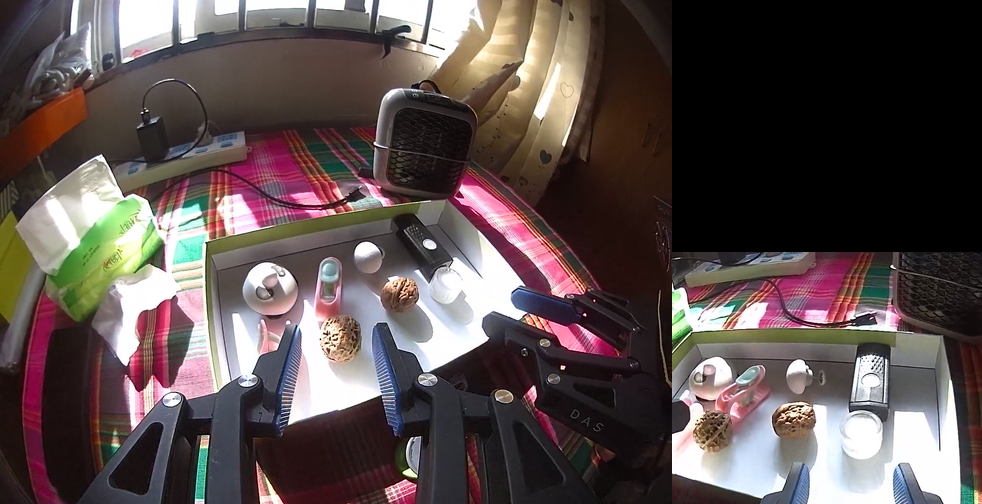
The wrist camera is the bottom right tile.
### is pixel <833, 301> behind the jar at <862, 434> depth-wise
yes

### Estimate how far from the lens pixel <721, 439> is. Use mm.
179 mm

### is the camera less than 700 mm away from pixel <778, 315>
yes

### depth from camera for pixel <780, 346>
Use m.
0.247 m

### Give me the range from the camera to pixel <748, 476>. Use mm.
171 mm

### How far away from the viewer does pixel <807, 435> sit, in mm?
191 mm

